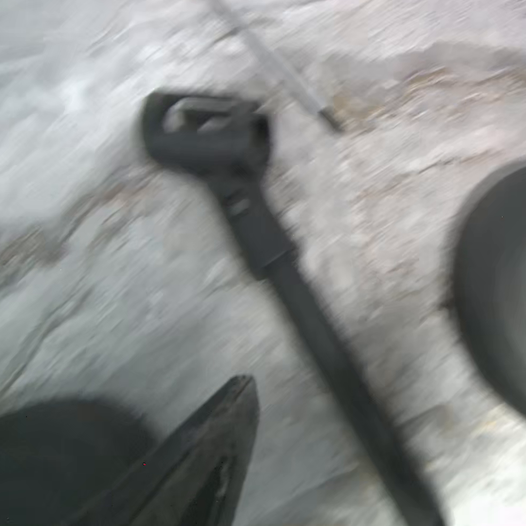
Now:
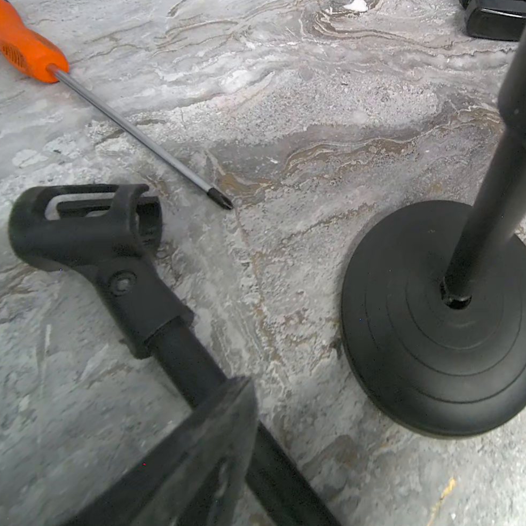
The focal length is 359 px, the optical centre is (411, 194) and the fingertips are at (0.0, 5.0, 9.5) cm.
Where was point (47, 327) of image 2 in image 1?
[175, 228]
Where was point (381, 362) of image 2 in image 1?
[494, 336]
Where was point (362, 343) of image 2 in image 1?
[475, 309]
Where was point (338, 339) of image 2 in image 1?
[449, 299]
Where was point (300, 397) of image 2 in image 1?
[403, 352]
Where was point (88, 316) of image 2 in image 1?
[210, 224]
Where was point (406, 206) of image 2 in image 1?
out of view
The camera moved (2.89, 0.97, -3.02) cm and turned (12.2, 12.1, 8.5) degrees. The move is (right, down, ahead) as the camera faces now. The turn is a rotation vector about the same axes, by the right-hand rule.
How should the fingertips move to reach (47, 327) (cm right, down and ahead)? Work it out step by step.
Same point in image 1: (175, 228)
Lens distortion: small, but non-square pixels can throw off triangulation
Depth by eye ≈ 16.4 cm
Right of the camera ≈ -16.7 cm
Down from the camera ≈ 5.7 cm
Offset = (right, down, depth) - fingertips = (-16.7, 5.7, 16.4) - (0.0, 5.0, 9.5) = (-16.7, 0.7, 6.9) cm
Is that point where the fingertips would close? no
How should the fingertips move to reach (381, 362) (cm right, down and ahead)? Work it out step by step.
Same point in image 1: (494, 336)
Lens distortion: small
Corrected for the turn = (494, 336) rotated by (-12.2, -12.1, -8.5) degrees = (449, 417)
Shift in x = 449 - 381 = 68 px
Pixels from centre = 449 - 411 = 38 px
Depth = (focal length · move right - pixels from centre · move ahead) / shift = (359 · 2.89 - 38 · (-3.02)) / 68 = (1037.51 - (-114.76)) / 68 = 1152.27 / 68 = 16.9 cm
Right of the camera ≈ -1.4 cm
Down from the camera ≈ 7.4 cm
Offset = (right, down, depth) - fingertips = (-1.4, 7.4, 16.9) - (0.0, 5.0, 9.5) = (-1.4, 2.4, 7.4) cm
Is that point where the fingertips would close? no
